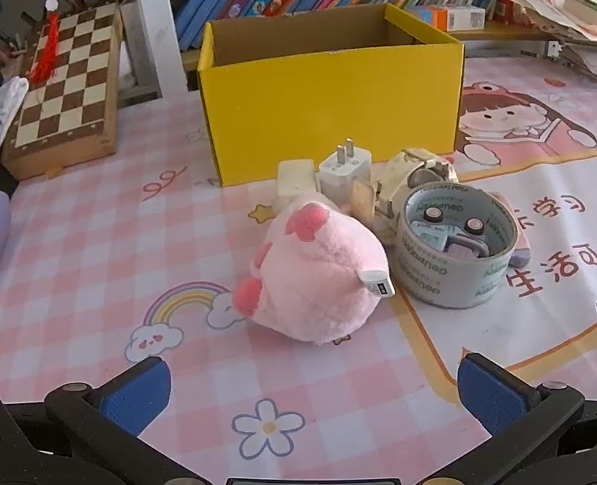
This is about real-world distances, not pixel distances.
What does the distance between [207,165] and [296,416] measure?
29.5cm

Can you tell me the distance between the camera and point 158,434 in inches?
9.14

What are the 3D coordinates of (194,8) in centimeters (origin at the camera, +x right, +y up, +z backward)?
(-17.0, 37.8, -63.0)

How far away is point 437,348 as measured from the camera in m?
0.261

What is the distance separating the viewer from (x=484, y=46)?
28.13 inches

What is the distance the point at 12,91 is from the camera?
479mm

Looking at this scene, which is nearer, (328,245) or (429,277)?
(328,245)

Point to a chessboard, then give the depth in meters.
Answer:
[69, 80], 0.496 meters

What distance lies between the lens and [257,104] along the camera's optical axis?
1.208 feet

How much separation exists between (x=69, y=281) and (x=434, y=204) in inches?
11.71

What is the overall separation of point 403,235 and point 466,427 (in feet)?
0.413

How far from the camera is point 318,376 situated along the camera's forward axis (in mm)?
256

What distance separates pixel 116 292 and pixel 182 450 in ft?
0.482

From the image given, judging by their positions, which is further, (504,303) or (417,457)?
(504,303)

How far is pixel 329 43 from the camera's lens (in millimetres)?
539

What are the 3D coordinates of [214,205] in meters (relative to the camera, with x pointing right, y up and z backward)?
(-0.077, 0.034, -0.397)

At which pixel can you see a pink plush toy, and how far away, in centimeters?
[315, 270], 23.5 centimeters

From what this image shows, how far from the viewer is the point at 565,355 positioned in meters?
0.242

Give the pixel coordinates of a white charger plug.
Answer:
(344, 166)

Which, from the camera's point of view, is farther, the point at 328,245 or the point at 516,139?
the point at 516,139
